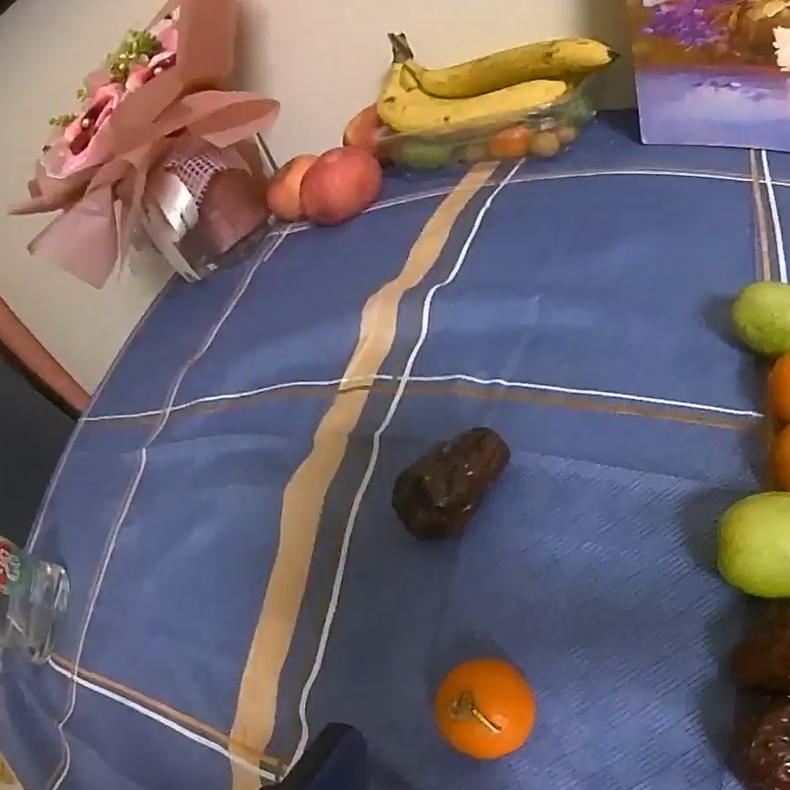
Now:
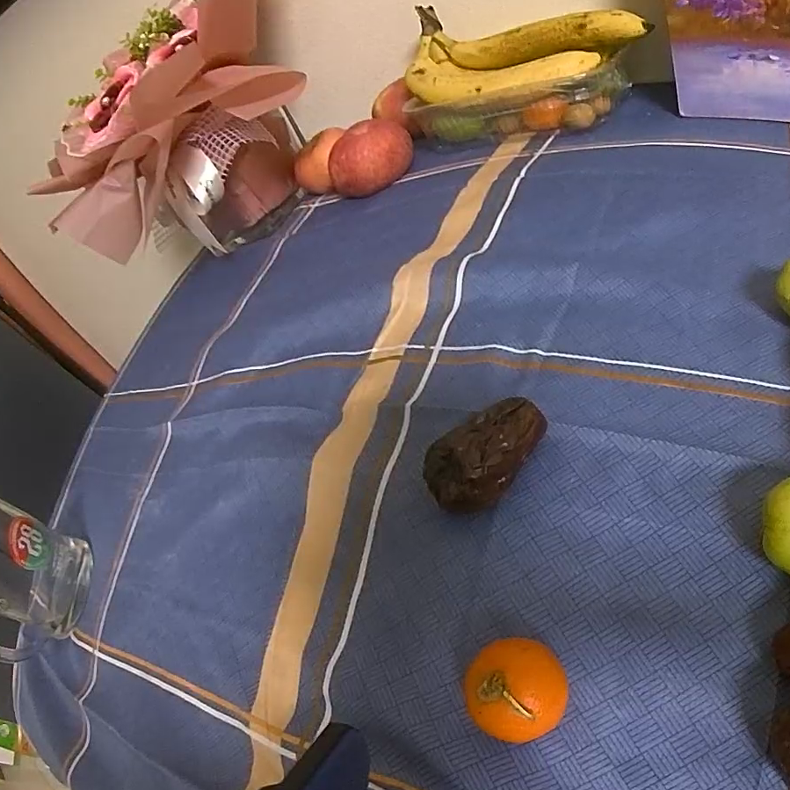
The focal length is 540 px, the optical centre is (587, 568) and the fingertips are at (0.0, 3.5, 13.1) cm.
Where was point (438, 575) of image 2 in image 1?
[407, 600]
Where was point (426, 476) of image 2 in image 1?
[395, 504]
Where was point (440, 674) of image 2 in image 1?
[411, 695]
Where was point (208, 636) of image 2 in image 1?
[186, 662]
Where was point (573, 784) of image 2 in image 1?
out of view
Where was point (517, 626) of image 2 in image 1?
[484, 647]
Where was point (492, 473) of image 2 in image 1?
[459, 501]
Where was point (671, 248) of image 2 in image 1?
[631, 277]
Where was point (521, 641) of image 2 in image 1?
[488, 662]
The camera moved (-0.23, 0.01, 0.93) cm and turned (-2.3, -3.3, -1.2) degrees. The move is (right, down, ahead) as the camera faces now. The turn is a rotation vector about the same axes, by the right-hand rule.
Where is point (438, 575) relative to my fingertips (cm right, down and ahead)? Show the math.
In image 1: (407, 600)
Lens distortion: small
Without the rotation = (407, 600) rotated by (2.3, 3.3, 1.2) degrees = (441, 575)
Shift in x = 441 − 438 = 3 px, too small to triangulate
Estimated depth ≈ 21.7 cm
Right of the camera ≈ -6.2 cm
Down from the camera ≈ 0.3 cm
From the fingertips = (right, down, depth) − fingertips = (-6.2, 0.3, 21.7) − (0.0, 3.5, 13.1) = (-6.2, -3.2, 8.6) cm
If I closed now, would that point be between the fingertips? no
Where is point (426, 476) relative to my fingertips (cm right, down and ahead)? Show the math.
In image 1: (395, 504)
Lens distortion: small
Without the rotation = (395, 504) rotated by (2.3, 3.3, 1.2) degrees = (430, 480)
Shift in x = 430 − 426 = 4 px, too small to triangulate
Estimated depth ≈ 20.8 cm
Right of the camera ≈ -6.4 cm
Down from the camera ≈ -3.7 cm
From the fingertips = (right, down, depth) − fingertips = (-6.4, -3.7, 20.8) − (0.0, 3.5, 13.1) = (-6.4, -7.2, 7.7) cm
If I closed now, would that point be between the fingertips? no
